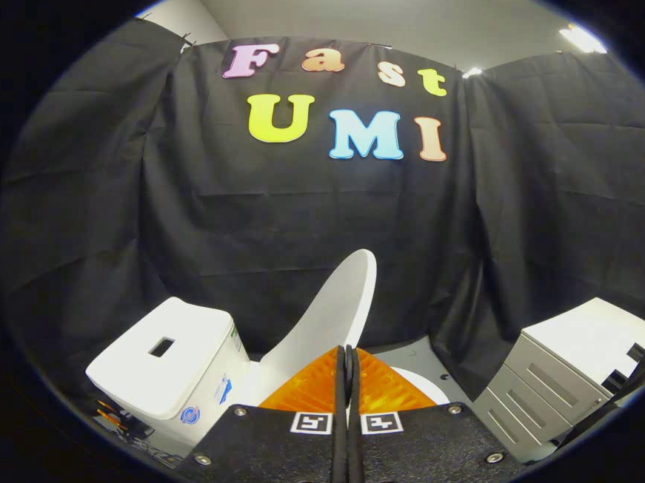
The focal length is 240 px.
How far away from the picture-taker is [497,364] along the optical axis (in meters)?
0.81

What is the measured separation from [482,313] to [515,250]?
40.8cm

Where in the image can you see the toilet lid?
(334, 313)

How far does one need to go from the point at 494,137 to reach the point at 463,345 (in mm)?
1330

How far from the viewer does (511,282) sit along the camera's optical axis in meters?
0.89

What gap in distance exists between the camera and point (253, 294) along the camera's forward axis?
108.1 cm

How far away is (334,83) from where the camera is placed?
1.04 metres

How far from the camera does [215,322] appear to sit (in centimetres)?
44.4

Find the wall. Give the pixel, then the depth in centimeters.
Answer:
[315,216], 109.2 centimeters

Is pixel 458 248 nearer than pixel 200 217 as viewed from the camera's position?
No

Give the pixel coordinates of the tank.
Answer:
[167, 363]

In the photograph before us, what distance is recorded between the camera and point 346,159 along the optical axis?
1.09 metres

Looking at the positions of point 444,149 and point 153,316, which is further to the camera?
point 444,149

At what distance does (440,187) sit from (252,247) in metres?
1.02

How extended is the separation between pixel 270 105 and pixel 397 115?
664mm

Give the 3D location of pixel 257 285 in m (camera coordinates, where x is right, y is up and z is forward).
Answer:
(-0.305, -0.232, 1.080)

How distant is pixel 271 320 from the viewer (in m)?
1.11

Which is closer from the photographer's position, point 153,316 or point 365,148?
point 153,316

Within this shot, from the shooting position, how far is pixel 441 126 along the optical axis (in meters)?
1.14

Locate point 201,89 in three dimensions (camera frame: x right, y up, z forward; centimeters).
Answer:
(-65.2, 88.4, 88.9)
